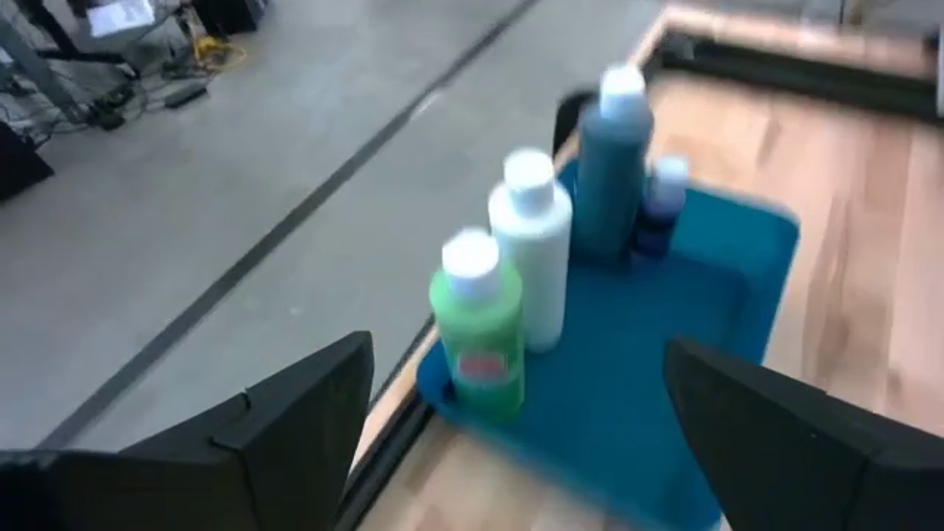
If the small bottle at (617, 118) were stacked directly on top of the cap at (469, 250), which way would the small bottle at (617, 118) have to shift sideways in the image: left or right? Left.
If rows were numbered upward starting from the bottom edge, which of the small bottle at (617, 118) or the cap at (469, 250) would be in a higher-numbered row? The small bottle.
Should a gripper that must stay clear of the cap at (469, 250) avoid moving right from the small bottle at (617, 118), as seen by the camera? No.
Taking image rows numbered from the top, is the row of the cap at (469, 250) minus the row of the small bottle at (617, 118) negative or positive? Positive.
